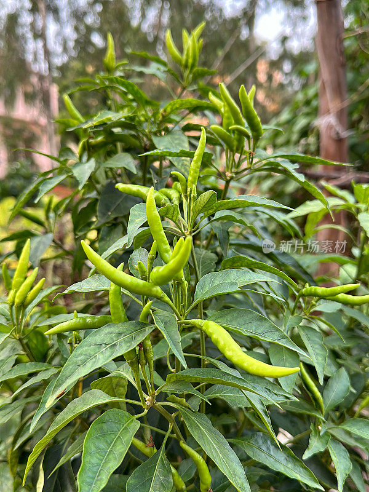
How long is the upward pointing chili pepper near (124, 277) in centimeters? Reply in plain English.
I'd guess 6 centimeters.

